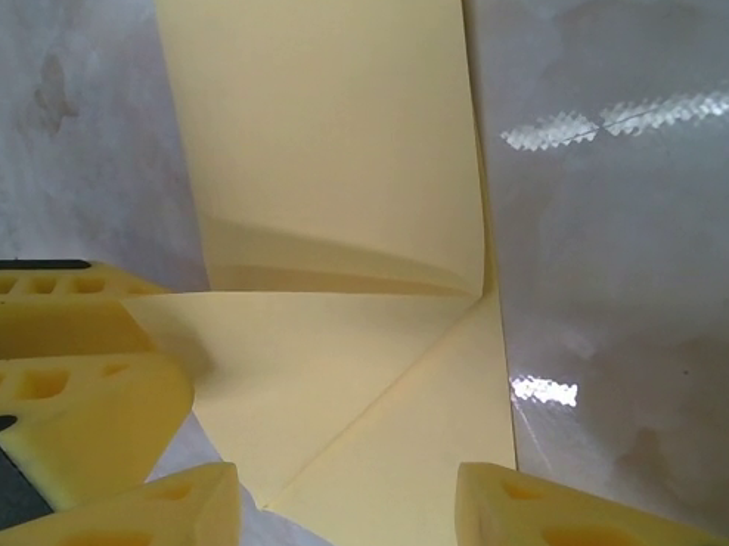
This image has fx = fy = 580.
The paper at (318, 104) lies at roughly 0.120 meters from the camera.
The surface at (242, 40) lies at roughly 0.131 meters from the camera.
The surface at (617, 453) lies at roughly 0.094 meters from the camera.
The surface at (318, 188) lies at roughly 0.127 meters from the camera.
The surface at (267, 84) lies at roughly 0.129 meters from the camera.
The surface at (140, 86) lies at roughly 0.170 meters from the camera.
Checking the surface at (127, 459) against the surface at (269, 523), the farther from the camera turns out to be the surface at (269, 523).
